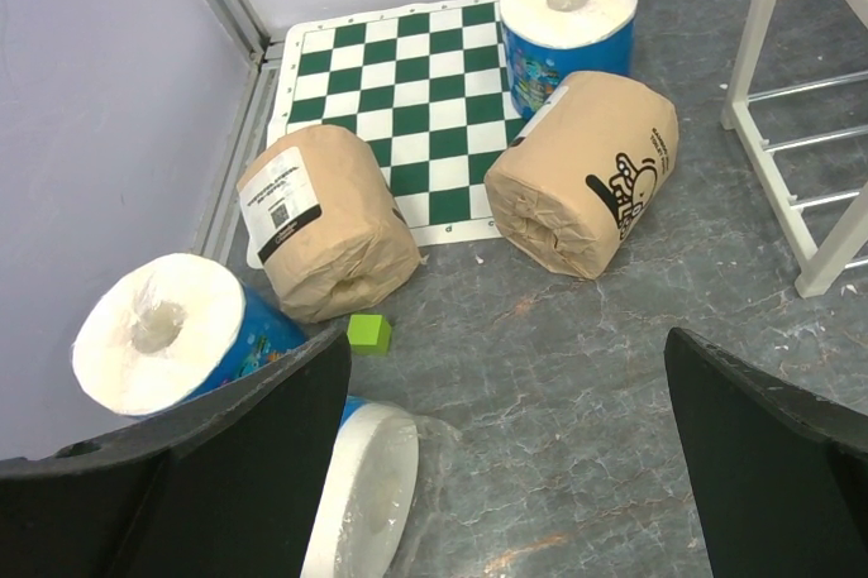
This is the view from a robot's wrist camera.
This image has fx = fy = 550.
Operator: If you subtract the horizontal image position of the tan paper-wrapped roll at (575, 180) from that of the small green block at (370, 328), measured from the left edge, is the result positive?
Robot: no
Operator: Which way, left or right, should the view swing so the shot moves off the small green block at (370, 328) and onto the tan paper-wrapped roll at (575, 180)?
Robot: right
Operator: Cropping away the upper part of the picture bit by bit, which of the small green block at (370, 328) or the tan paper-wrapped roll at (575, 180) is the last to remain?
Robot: the small green block
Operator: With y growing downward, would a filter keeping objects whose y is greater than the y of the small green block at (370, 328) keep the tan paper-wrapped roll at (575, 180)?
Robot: no
